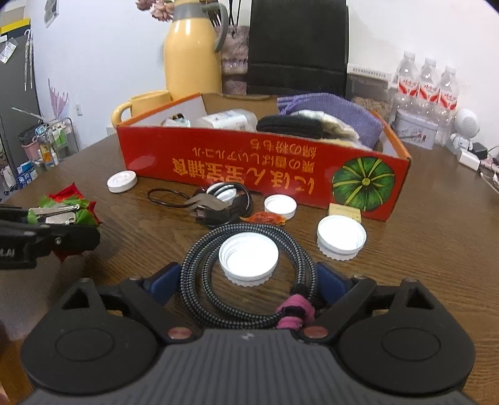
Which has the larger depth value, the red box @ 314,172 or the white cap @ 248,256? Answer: The red box, by depth.
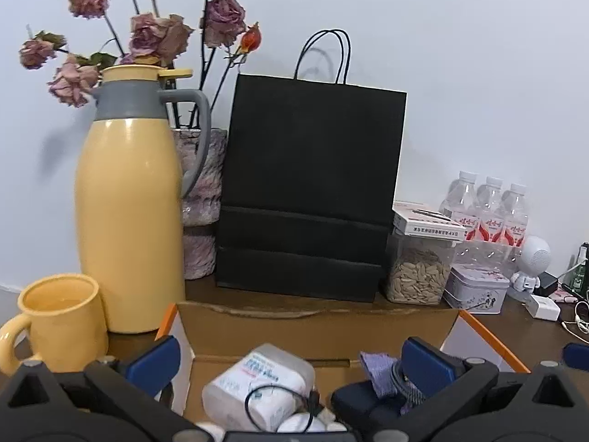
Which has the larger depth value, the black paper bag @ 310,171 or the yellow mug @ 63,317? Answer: The black paper bag, by depth.
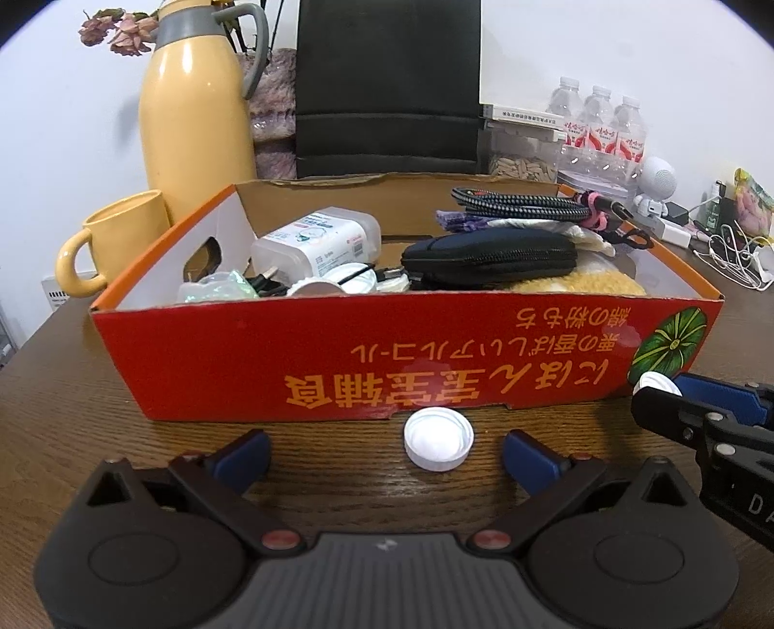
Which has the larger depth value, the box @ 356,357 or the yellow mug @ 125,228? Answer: The yellow mug, by depth.
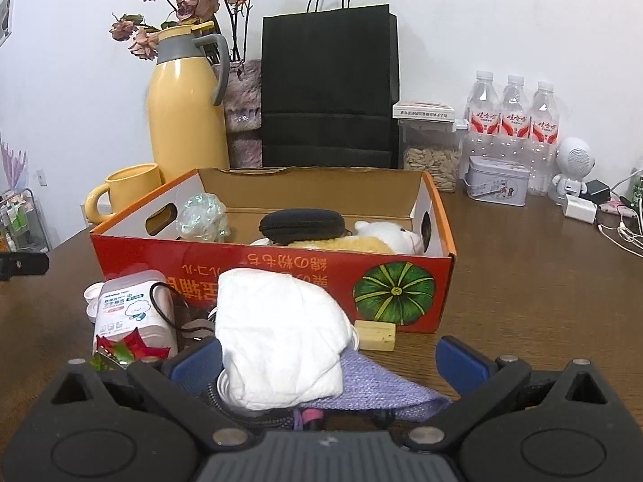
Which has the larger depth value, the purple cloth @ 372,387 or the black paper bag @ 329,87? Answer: The black paper bag, by depth.
